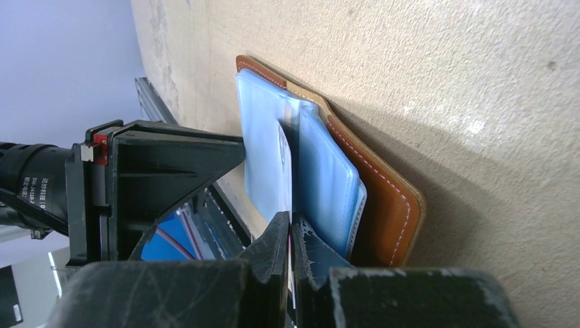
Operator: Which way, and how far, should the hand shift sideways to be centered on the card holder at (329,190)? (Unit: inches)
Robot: right by 0.6 inches
